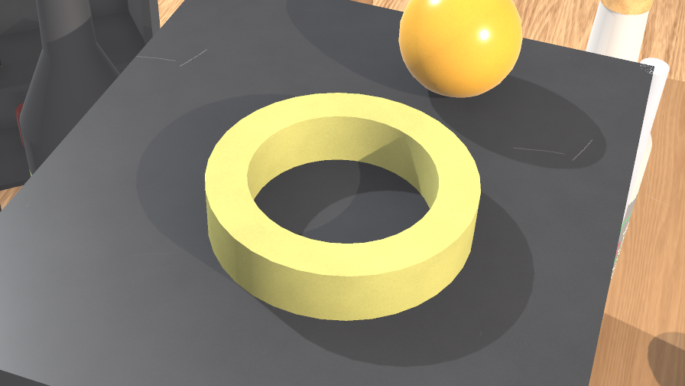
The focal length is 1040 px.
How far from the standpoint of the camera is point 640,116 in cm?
48.8

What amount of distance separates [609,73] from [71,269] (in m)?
0.275

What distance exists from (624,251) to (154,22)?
1205 millimetres

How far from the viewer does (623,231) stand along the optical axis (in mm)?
692

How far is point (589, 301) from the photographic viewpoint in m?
0.400

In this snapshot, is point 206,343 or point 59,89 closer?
point 206,343

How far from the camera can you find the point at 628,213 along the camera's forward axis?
0.678m

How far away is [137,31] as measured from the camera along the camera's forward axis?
219.1 centimetres

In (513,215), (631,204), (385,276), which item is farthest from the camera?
(631,204)

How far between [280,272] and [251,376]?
39mm

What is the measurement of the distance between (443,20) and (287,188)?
101 mm

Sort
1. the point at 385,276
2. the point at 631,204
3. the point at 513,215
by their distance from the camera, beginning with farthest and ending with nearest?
the point at 631,204 > the point at 513,215 > the point at 385,276

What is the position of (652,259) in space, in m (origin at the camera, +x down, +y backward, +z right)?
(0.054, -0.847, 0.252)

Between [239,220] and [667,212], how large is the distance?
591 mm

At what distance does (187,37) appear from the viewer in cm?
52.1

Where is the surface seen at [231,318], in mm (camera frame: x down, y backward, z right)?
(47, -386, -41)

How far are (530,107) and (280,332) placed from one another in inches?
7.06

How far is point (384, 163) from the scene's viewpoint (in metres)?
0.451

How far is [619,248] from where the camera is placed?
705 mm

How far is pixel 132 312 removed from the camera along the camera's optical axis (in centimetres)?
38.7

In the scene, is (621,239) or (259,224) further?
(621,239)

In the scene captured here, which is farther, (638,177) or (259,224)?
(638,177)

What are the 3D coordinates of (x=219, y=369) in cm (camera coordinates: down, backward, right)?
(6.2, -36.9, -4.4)
